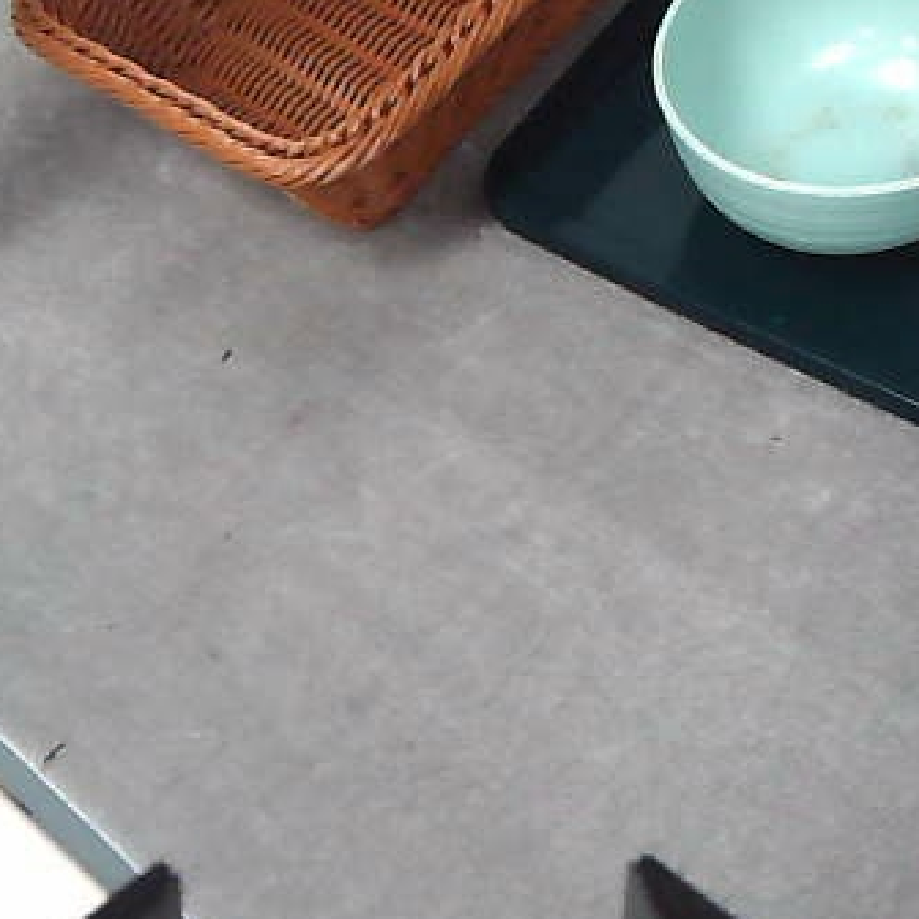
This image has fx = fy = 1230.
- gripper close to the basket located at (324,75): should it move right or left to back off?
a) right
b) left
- a) right
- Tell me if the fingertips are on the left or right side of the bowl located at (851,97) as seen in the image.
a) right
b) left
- b) left
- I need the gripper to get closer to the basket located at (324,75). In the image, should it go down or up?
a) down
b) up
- b) up
